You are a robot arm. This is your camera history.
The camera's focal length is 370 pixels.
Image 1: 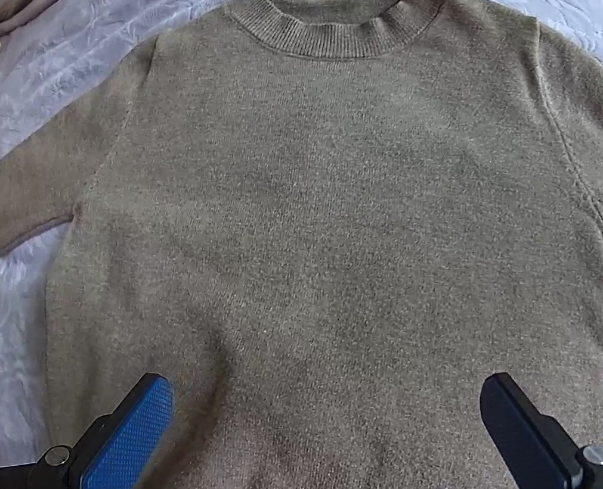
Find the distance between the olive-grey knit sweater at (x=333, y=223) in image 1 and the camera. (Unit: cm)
About 22 cm

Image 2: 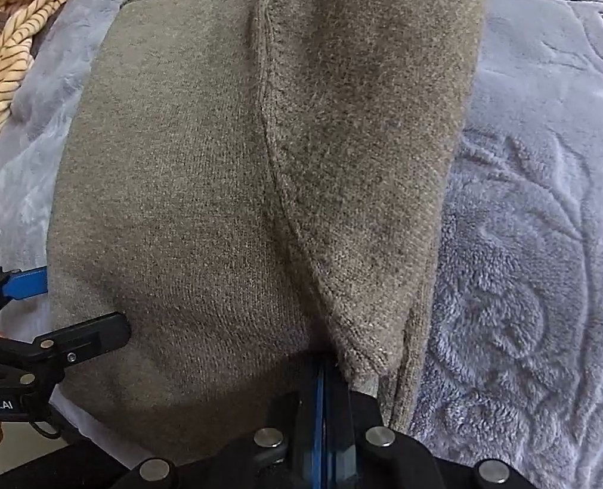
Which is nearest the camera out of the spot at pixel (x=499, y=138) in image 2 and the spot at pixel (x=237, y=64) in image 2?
The spot at pixel (x=499, y=138) in image 2

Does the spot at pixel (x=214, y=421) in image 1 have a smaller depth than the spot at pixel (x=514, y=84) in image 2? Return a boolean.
False

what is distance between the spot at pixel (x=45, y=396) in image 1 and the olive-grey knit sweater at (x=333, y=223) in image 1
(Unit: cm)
About 29 cm

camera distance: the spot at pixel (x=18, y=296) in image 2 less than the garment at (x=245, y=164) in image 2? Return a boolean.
False

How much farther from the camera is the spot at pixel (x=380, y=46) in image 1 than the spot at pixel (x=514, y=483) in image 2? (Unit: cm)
19 cm

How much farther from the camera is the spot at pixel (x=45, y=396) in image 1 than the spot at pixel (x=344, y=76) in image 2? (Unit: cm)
14 cm

